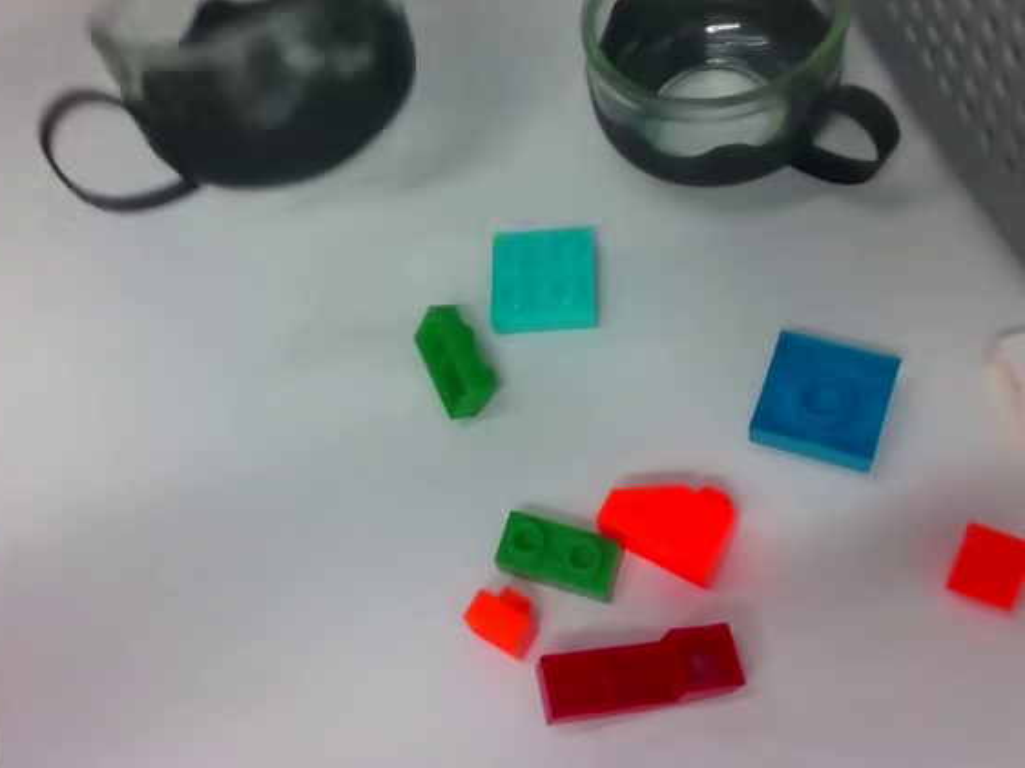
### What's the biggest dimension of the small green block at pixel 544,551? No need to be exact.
Roughly 3 centimetres

